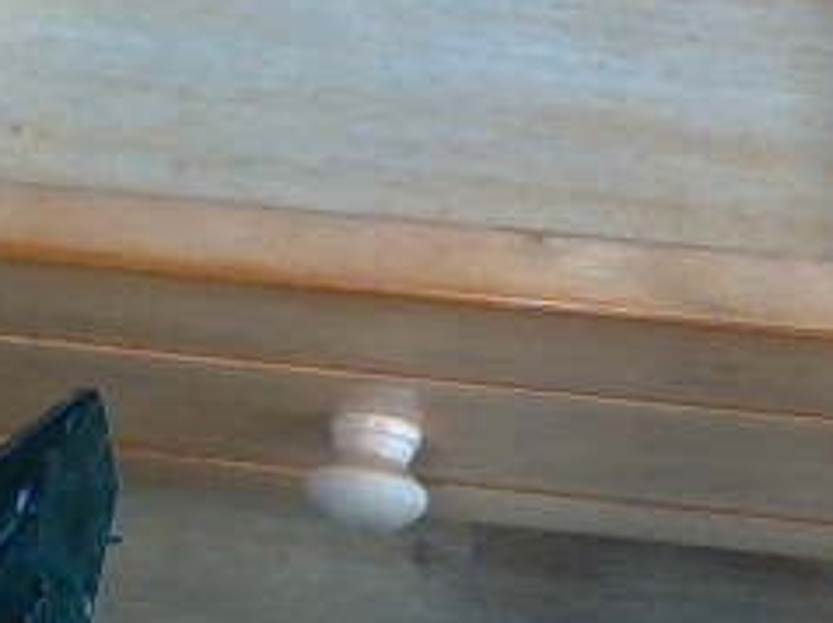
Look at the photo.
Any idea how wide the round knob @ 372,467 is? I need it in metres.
0.019 metres.
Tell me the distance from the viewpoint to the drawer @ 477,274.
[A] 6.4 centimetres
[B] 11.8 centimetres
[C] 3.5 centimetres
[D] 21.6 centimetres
D
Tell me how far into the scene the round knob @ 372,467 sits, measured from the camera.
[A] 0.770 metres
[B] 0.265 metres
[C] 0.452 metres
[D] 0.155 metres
B
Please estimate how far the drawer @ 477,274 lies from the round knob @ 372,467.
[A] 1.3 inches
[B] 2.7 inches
B
